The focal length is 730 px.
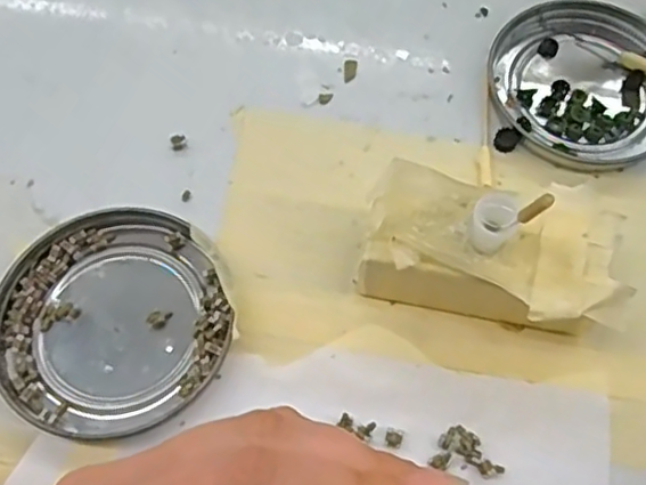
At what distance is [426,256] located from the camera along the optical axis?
229 millimetres

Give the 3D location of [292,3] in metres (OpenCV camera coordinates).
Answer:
(-0.013, -0.105, 0.322)

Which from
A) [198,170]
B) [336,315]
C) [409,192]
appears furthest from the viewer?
[198,170]

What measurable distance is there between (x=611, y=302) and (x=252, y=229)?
129mm

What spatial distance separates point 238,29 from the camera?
0.32 m

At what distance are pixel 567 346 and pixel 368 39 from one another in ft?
0.50

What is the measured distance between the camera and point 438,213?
9.31 inches

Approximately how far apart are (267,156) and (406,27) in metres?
0.09

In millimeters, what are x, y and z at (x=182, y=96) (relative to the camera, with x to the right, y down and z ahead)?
(-57, -59, 301)

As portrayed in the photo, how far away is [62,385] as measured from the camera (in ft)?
0.83

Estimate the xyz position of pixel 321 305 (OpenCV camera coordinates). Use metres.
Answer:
(0.000, 0.022, 0.260)

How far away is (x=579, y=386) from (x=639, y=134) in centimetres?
10.9

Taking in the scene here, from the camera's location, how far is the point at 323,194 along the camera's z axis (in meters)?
0.28

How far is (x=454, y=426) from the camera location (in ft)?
0.78

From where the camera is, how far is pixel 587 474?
0.23m

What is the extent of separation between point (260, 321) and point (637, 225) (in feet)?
0.47

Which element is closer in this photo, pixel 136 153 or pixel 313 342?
pixel 313 342

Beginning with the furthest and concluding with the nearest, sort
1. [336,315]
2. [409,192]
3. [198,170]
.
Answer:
[198,170] → [336,315] → [409,192]

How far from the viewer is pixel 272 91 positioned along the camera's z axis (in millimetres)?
300

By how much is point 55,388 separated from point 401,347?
0.12 metres

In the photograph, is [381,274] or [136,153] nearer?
[381,274]

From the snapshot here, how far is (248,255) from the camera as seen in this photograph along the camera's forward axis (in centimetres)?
26.7
